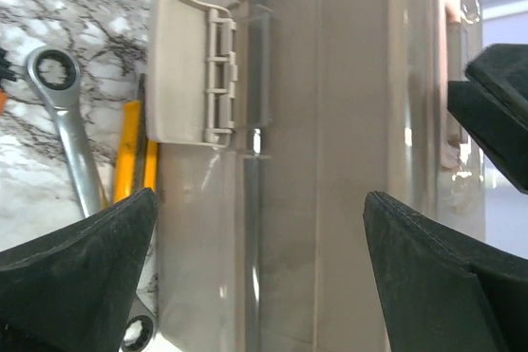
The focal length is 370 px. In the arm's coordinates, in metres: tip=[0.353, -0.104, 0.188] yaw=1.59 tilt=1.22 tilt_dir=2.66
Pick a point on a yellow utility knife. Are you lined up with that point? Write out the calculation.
Yellow utility knife: pixel (138, 153)
Going straight down, the gripper lands at: (68, 195)
Gap right in the image ≈ 0.043 m
Gap up in the image ≈ 0.031 m
Image right, in the arm's axes = (cos(yaw), sin(yaw)) = (cos(1.59), sin(1.59)) = (-0.019, 1.000)
Image up, in the arm's axes = (-sin(yaw), cos(yaw)) = (-1.000, -0.019)
Move = gap right × image right + gap up × image up = 0.043 × (-0.019, 1.000) + 0.031 × (-1.000, -0.019) = (-0.032, 0.042) m
Target = tip + move = (0.353, -0.104) + (-0.032, 0.042) = (0.321, -0.062) m
Distance to move = √((-0.032)² + 0.042²) = 0.053 m
Lined up (within 0.02 m)? 0.053 ≥ 0.02, so no
